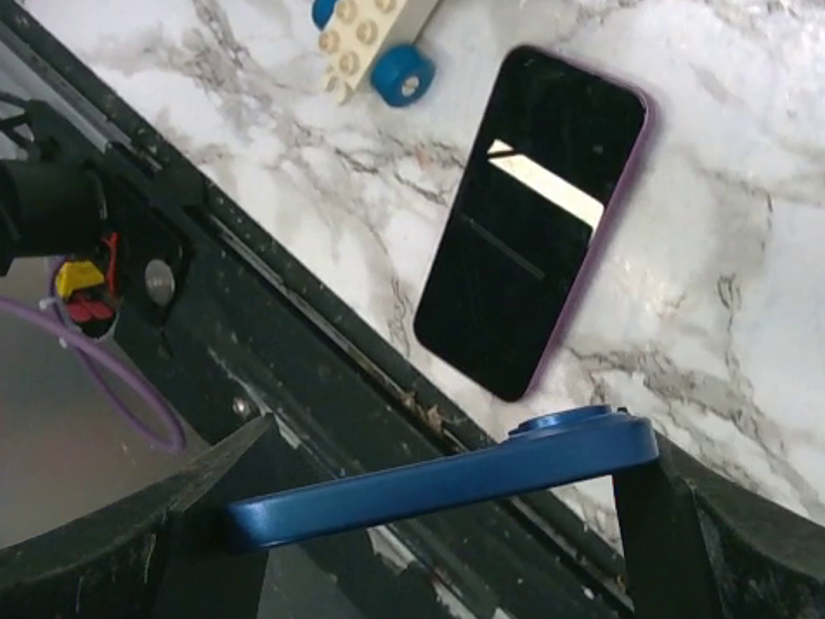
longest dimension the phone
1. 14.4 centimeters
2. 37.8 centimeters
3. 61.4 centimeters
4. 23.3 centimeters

1.

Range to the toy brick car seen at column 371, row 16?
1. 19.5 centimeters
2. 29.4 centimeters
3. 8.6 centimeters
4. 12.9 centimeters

2.

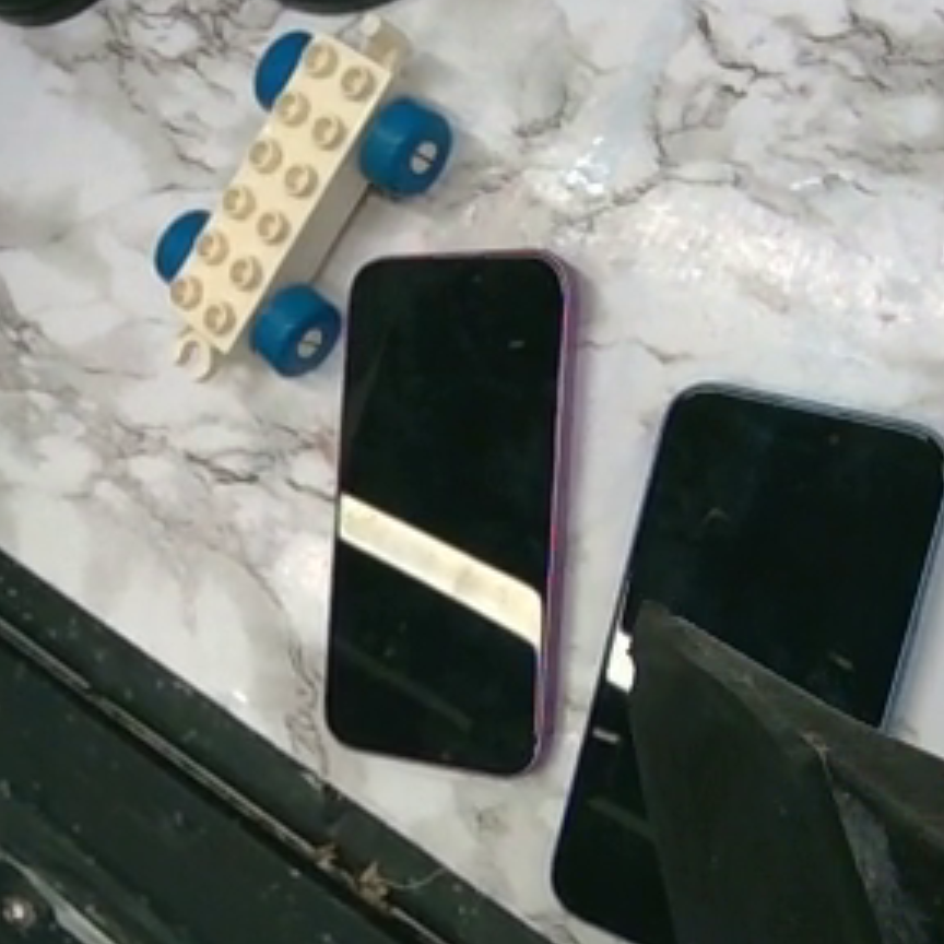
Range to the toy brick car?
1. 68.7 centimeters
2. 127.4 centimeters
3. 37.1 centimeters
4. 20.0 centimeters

3.

